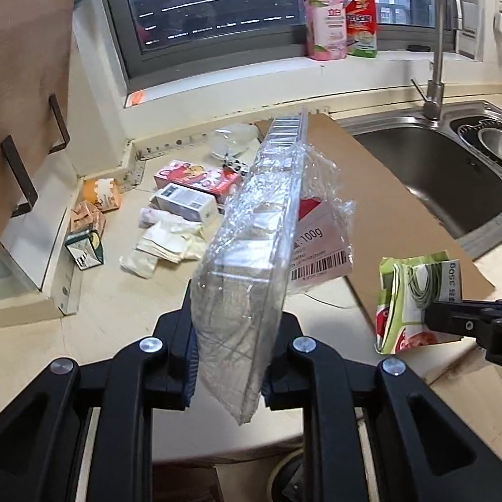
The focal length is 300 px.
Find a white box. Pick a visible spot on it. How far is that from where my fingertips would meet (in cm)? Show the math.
Where the fingertips would meet: at (230, 287), depth ≈ 13.1 cm
White box: at (197, 206), depth ≈ 40.1 cm
Ahead = object depth − fingertip depth = 40.1 − 13.1 = 27.0 cm
Right of the fingertips ≈ -4.5 cm
Down from the fingertips ≈ -3.9 cm
Straight-line distance = √(ahead² + right² + down²) = √(27.0² + (-4.5)² + (-3.9)²) = 27.6 cm
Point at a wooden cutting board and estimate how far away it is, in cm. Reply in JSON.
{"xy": [23, 45], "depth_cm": 21.9}
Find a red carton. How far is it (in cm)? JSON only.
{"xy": [216, 182], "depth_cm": 43.2}
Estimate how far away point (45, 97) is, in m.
0.32
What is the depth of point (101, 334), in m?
0.30
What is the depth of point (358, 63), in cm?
60.7
